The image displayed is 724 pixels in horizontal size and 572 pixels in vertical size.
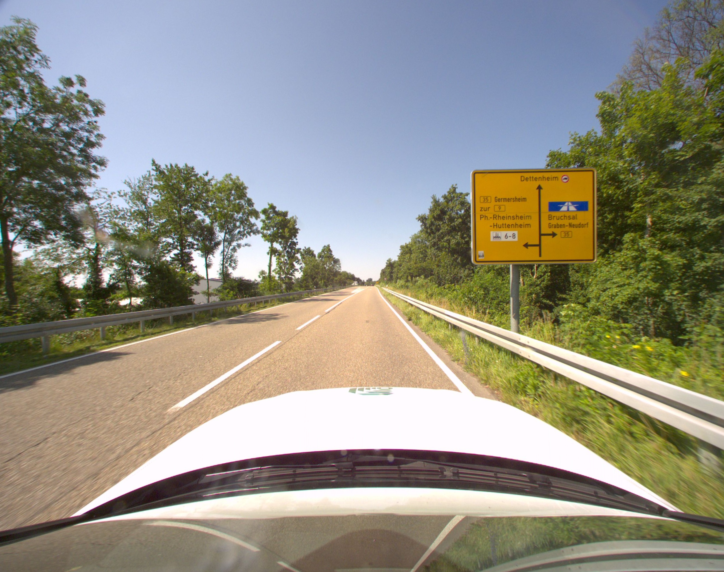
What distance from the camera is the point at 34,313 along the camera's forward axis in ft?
40.8

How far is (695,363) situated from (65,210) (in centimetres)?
2128

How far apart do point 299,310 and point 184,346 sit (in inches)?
367

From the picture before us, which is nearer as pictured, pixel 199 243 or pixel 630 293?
pixel 630 293

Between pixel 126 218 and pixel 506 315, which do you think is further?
pixel 126 218

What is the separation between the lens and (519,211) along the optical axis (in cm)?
596

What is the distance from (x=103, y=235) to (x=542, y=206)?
25.3 m

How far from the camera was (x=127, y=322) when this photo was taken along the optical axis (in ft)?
27.3

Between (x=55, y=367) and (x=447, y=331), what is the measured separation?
8.41m

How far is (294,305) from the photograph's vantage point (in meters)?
20.1

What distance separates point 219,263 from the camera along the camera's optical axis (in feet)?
80.1

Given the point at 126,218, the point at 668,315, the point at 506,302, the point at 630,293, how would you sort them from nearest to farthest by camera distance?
1. the point at 630,293
2. the point at 668,315
3. the point at 506,302
4. the point at 126,218

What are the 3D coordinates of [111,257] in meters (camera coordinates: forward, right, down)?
(15.82, -14.96, -1.54)

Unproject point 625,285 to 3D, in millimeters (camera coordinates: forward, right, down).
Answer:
(8838, 8431, 42)

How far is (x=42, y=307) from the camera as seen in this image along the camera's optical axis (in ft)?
41.1

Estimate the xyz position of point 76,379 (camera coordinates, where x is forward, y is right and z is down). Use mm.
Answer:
(4567, -4906, 1589)

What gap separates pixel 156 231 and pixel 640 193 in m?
27.4

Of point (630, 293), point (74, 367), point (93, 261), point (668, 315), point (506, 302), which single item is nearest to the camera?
point (74, 367)

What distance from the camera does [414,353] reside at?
5896 mm

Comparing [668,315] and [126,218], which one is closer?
[668,315]

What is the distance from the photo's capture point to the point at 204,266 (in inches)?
1137

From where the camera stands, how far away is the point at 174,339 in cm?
804

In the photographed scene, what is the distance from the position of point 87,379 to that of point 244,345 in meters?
2.82
